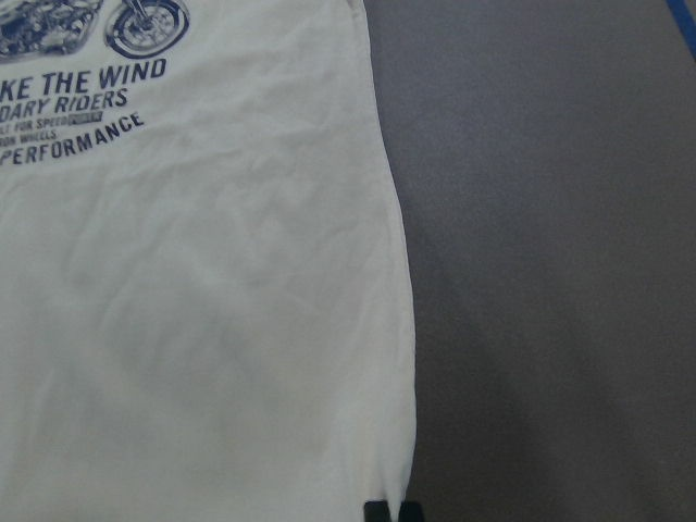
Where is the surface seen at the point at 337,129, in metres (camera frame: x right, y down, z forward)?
(-0.006, -0.068, 0.265)

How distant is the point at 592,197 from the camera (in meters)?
0.240

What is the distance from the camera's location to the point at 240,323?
8.86 inches

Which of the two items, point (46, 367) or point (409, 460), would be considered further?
point (46, 367)

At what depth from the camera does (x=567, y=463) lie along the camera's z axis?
0.195 meters

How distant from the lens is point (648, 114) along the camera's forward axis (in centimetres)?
25.6

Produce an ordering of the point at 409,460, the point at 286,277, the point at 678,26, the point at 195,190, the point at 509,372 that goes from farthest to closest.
the point at 678,26 > the point at 195,190 > the point at 286,277 > the point at 509,372 > the point at 409,460

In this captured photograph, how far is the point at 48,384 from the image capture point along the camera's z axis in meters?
0.218

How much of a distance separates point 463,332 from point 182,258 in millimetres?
135

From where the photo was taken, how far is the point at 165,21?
1.004 feet

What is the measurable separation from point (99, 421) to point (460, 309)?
162mm

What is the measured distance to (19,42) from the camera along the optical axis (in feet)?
0.995

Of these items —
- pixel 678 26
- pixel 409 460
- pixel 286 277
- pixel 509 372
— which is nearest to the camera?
pixel 409 460

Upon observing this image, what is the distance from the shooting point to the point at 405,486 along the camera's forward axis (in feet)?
0.569

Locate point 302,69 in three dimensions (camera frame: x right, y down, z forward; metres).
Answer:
(-0.026, -0.108, 0.284)

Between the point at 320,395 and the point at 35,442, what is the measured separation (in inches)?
4.74

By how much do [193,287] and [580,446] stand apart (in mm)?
178

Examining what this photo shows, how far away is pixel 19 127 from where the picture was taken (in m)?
0.275

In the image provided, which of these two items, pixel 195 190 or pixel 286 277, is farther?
pixel 195 190

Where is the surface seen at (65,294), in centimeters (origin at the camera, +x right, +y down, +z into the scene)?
(-13.3, 1.6, 23.5)

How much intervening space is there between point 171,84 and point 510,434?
251 mm

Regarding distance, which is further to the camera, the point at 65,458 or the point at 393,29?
the point at 393,29

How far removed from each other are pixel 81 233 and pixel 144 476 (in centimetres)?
12.1
